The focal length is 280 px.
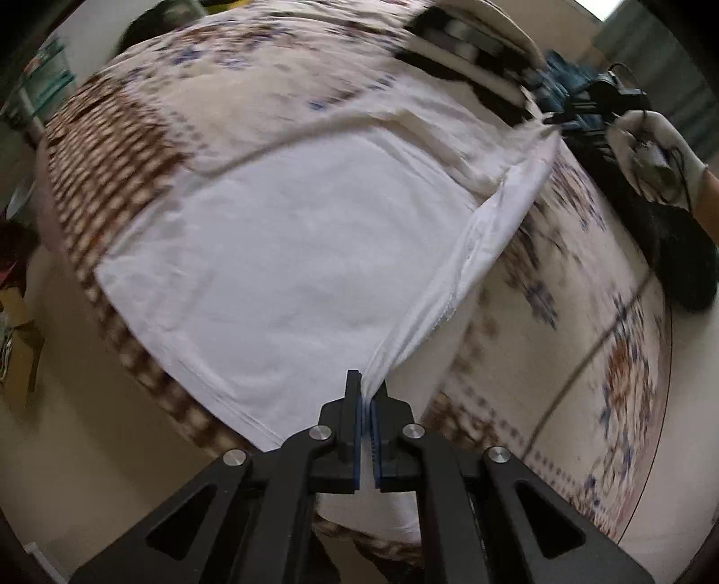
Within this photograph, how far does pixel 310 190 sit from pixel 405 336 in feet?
0.578

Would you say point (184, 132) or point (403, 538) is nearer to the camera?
point (403, 538)

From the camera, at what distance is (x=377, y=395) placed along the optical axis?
104 millimetres

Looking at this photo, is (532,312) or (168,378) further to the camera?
(532,312)

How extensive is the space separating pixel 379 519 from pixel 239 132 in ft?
1.305

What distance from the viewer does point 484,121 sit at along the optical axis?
35.0cm

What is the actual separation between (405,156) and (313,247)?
0.158m

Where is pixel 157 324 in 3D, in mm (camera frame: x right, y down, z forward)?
(-160, 16, 171)

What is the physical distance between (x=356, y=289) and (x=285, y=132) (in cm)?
19.6

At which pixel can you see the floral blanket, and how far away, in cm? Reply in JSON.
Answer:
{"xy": [584, 360], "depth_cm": 28.2}

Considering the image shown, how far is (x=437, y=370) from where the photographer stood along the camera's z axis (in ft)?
0.734

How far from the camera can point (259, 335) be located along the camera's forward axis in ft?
0.630

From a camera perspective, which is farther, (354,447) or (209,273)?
(209,273)

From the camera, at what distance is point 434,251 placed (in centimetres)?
24.7

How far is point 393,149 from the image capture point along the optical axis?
0.901 feet

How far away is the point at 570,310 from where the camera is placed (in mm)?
292

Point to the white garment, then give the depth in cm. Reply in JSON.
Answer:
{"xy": [288, 270], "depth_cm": 21.1}

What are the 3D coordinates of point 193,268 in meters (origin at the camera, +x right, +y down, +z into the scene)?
(-0.137, -0.028, 0.190)

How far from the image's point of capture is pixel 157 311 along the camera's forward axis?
17.3 cm
